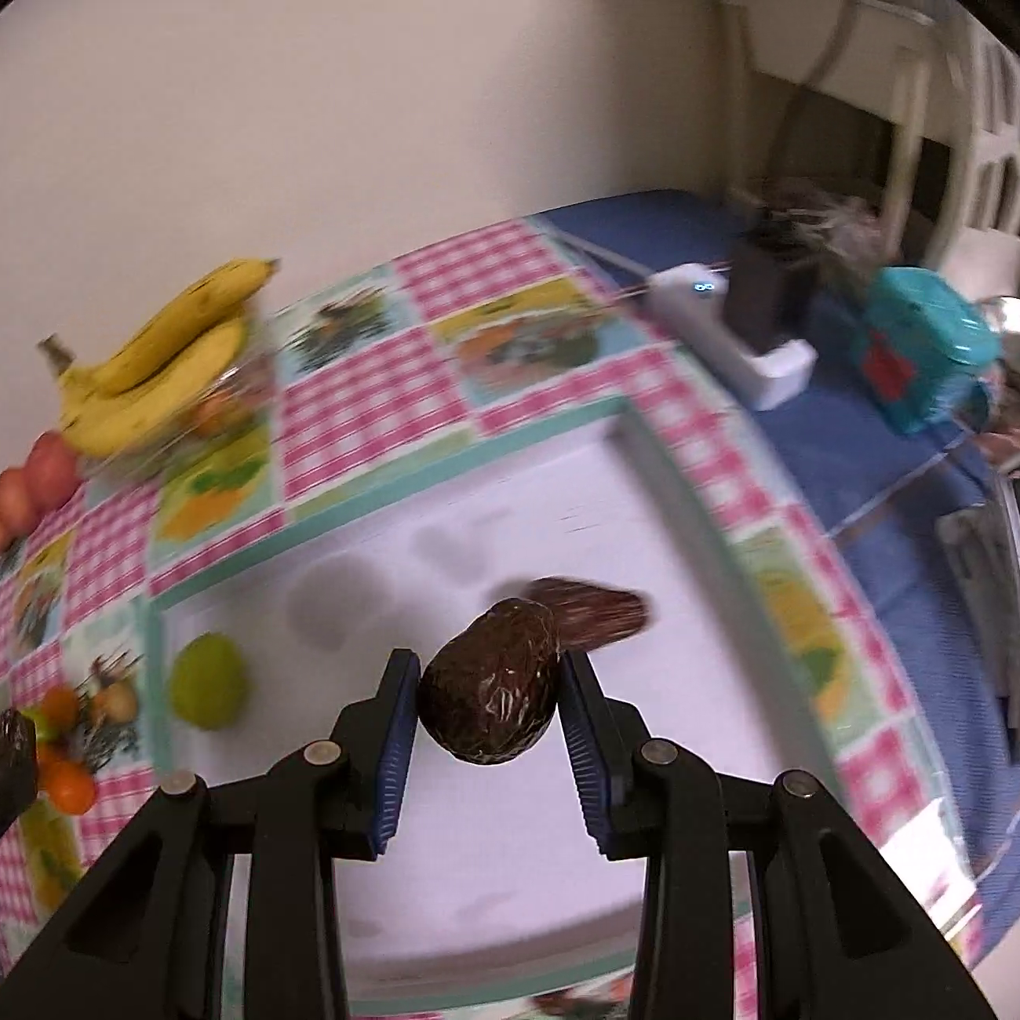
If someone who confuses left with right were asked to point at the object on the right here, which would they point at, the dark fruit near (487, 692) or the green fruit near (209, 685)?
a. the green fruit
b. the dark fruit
a.
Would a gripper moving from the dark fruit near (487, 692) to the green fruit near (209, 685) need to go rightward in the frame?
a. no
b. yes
a.
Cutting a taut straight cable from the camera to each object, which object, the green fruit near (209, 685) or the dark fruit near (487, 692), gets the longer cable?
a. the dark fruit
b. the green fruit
b.
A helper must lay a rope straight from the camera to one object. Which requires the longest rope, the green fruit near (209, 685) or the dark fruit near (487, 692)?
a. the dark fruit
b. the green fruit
b.
